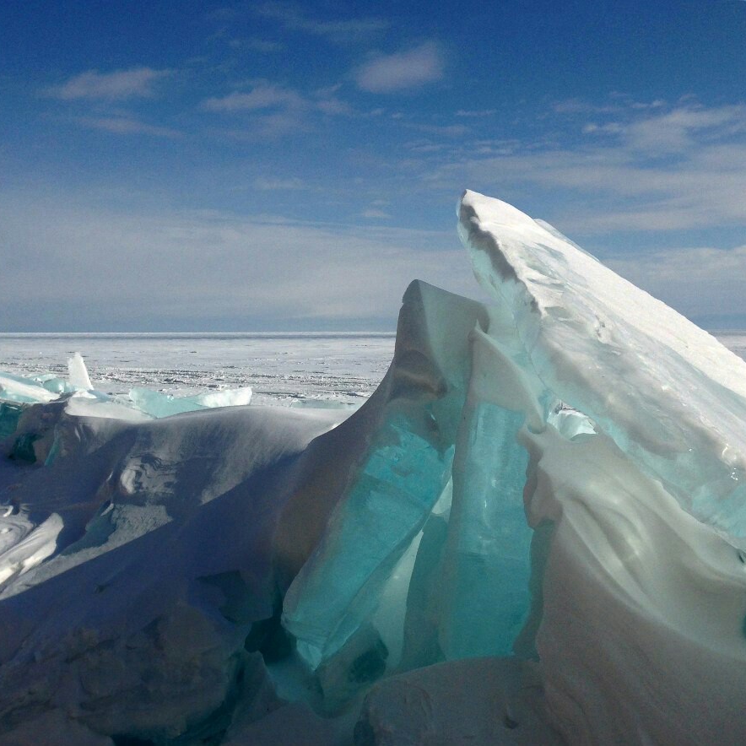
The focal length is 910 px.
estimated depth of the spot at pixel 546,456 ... 2.5 metres
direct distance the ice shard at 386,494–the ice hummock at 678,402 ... 0.9 metres
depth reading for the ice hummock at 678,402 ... 2.3 metres
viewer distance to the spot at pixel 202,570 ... 3.0 metres
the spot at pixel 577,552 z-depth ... 2.3 metres
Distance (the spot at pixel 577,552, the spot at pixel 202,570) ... 1.3 metres
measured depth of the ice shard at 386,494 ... 2.7 metres
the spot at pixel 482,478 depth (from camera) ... 2.8 metres
